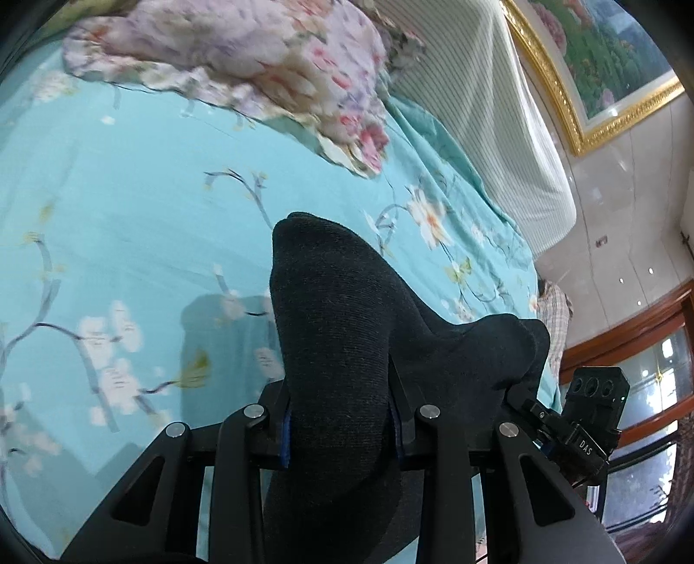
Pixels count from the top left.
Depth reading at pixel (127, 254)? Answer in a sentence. From the viewpoint of this photo, pixel (127, 254) is 12.3 centimetres away.
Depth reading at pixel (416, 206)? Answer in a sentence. From the viewpoint of this photo, pixel (416, 206) is 39.3 centimetres away.
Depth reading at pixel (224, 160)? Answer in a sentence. From the viewpoint of this photo, pixel (224, 160) is 19.2 centimetres away.
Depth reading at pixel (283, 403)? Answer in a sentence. From the viewpoint of this photo, pixel (283, 403) is 8.6 centimetres away.
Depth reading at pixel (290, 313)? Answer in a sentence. From the viewpoint of this photo, pixel (290, 313) is 9.9 centimetres away.
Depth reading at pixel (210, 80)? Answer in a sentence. From the viewpoint of this photo, pixel (210, 80) is 19.2 centimetres away.
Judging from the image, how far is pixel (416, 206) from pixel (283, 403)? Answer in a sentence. The straight-line distance between pixel (416, 206) and pixel (283, 403) is 37.7 centimetres.
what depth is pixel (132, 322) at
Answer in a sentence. Pixel (132, 322) appears at a camera distance of 11.5 centimetres.
